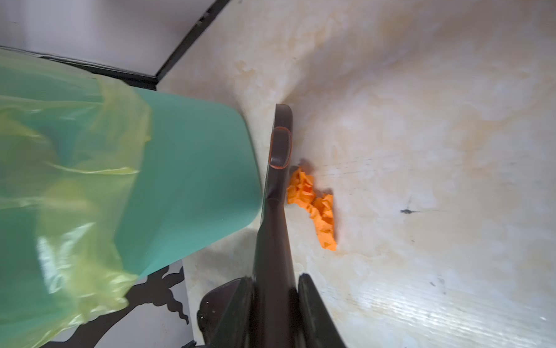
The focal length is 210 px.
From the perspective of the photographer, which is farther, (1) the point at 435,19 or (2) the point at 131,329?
(2) the point at 131,329

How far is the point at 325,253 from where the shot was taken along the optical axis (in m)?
0.250

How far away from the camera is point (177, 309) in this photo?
609 millimetres

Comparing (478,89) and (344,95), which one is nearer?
(478,89)

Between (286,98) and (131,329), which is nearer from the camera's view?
(286,98)

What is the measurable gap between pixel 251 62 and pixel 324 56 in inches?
4.67

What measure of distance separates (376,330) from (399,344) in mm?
21

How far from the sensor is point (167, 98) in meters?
0.224

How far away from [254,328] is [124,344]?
2.201 feet

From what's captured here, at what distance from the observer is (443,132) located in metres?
0.163

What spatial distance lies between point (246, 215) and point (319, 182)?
113mm

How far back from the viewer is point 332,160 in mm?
229

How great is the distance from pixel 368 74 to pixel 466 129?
8.8 cm

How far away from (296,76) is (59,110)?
21.3 centimetres

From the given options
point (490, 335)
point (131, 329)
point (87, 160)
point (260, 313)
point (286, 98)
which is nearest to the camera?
point (260, 313)

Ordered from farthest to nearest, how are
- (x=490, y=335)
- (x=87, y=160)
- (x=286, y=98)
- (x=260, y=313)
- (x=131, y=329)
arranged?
1. (x=131, y=329)
2. (x=286, y=98)
3. (x=490, y=335)
4. (x=87, y=160)
5. (x=260, y=313)

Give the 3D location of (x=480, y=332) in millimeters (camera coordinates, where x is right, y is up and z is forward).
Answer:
(154, -112, 164)

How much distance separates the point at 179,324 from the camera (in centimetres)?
61.0

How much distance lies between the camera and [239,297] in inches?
2.81

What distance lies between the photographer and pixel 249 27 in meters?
0.289

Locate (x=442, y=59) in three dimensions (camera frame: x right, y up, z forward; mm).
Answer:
(124, 81, 157)

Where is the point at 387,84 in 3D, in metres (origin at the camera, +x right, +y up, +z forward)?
(0.097, 0.074, 0.184)

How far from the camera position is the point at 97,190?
0.135 metres
